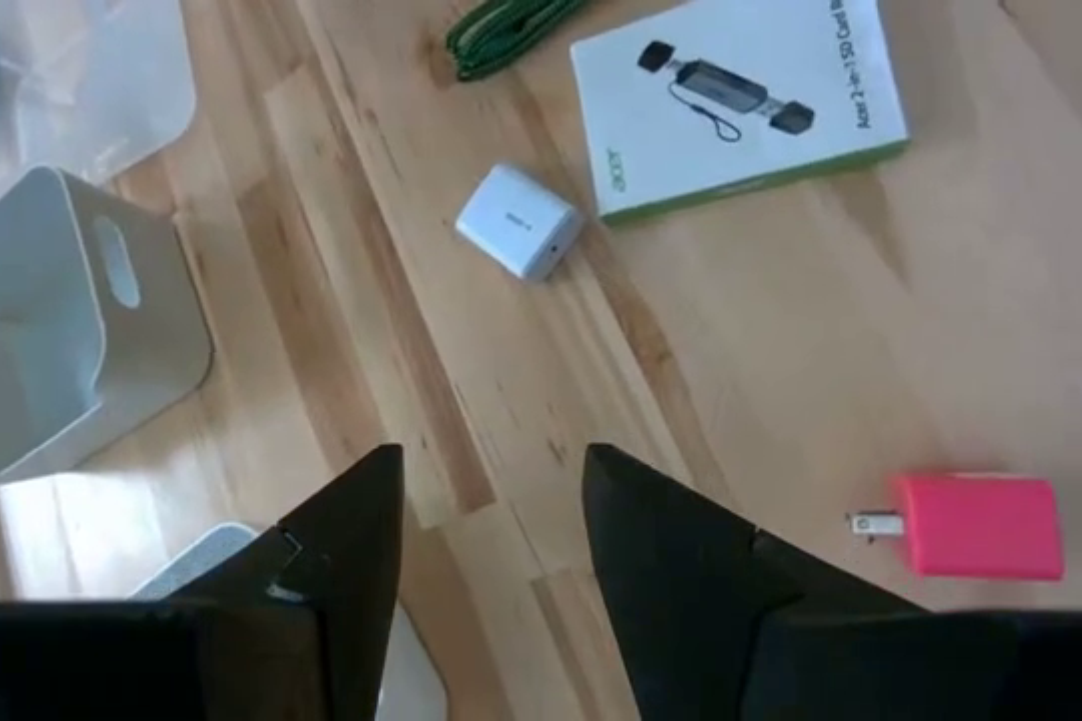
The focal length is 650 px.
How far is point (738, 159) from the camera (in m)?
0.264
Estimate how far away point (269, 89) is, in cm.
39.4
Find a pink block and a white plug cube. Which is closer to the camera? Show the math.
Pink block: pixel (978, 525), depth ≈ 21.4 cm
White plug cube: pixel (521, 217), depth ≈ 28.9 cm
Compare the depths: 21.4 < 28.9
Answer: pink block
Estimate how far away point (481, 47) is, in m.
0.325
